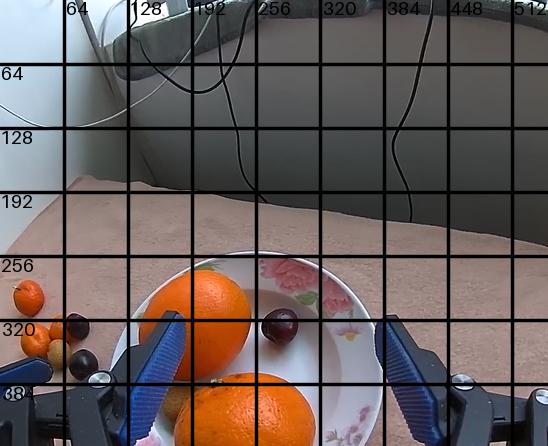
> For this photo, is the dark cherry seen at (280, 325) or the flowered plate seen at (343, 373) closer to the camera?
the flowered plate
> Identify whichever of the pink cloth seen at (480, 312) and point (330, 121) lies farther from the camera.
Point (330, 121), it's more distant.
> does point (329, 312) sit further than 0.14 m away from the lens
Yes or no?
yes
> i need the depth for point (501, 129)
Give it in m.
Depth: 0.267 m.
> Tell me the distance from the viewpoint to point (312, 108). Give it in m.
Point (312, 108) sits about 0.360 m away.
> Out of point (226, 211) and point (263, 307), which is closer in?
Point (263, 307) is nearer.
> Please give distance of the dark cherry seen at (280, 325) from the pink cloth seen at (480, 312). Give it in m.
Approximately 0.145 m.
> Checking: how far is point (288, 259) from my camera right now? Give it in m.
0.218 m or so.
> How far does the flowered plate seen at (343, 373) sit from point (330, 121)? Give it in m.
Straight line: 0.290 m.
